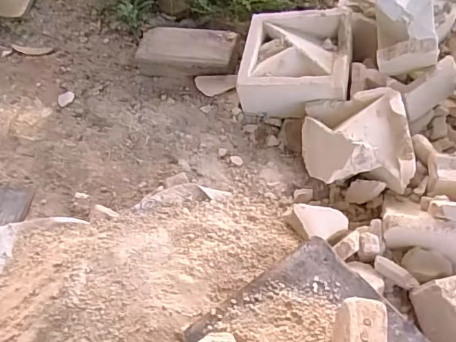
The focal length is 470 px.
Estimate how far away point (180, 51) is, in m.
0.99
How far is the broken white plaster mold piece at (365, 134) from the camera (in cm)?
79.1
